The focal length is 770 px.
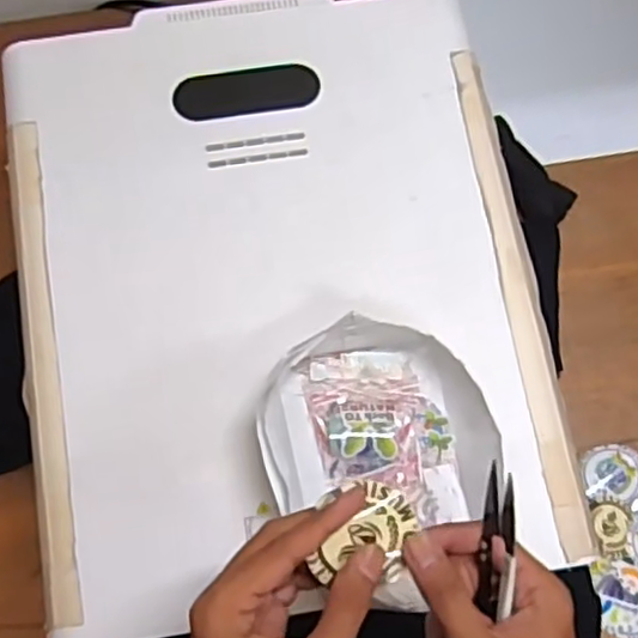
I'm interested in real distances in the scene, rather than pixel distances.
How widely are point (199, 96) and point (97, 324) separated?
0.700 feet

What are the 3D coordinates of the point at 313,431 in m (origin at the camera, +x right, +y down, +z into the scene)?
(-0.005, 0.084, 0.563)

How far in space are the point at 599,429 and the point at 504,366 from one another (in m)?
0.218

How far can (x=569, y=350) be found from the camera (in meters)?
0.777

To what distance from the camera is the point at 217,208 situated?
636 mm

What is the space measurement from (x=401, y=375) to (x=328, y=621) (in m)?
0.252

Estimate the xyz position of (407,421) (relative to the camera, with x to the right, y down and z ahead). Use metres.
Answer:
(0.065, 0.077, 0.565)

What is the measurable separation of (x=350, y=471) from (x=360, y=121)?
0.968 feet

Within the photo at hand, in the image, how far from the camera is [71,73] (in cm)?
67.0

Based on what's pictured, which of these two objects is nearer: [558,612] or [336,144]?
[558,612]

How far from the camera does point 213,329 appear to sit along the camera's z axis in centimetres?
60.4

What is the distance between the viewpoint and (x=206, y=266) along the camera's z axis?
623 millimetres

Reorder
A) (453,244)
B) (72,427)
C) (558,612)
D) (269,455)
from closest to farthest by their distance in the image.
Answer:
1. (558,612)
2. (269,455)
3. (72,427)
4. (453,244)

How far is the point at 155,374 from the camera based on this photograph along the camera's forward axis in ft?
1.928

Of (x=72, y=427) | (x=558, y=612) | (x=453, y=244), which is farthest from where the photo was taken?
(x=453, y=244)

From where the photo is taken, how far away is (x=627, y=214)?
82.8 centimetres

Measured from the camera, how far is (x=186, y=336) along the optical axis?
59.9 cm

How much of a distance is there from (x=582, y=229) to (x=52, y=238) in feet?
1.723

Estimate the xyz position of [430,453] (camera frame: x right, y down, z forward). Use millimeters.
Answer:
(81, 98, 555)

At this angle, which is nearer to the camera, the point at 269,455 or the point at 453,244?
the point at 269,455

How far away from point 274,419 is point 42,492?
184 mm

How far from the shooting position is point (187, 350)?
596mm
